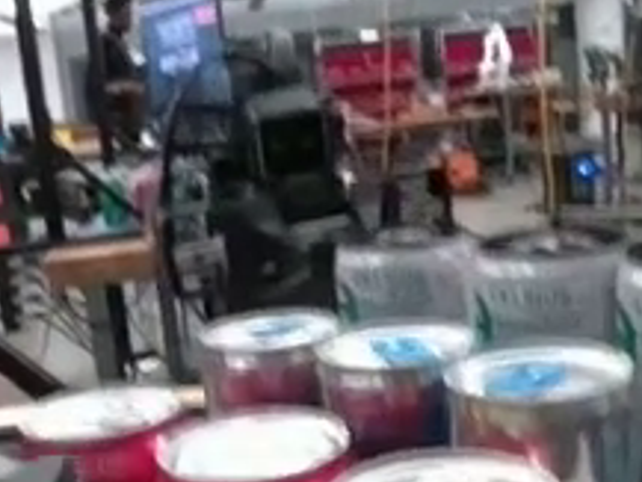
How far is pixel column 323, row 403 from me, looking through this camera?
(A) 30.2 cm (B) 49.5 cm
A
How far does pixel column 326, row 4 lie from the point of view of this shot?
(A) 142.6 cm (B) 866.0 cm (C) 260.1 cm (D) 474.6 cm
D
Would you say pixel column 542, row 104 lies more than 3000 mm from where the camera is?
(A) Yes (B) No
A
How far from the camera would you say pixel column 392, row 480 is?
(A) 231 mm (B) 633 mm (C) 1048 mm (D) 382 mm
A
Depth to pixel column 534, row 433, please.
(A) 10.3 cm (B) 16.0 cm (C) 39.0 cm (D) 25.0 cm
D
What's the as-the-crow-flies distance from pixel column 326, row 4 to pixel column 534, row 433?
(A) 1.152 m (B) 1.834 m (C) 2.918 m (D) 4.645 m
D
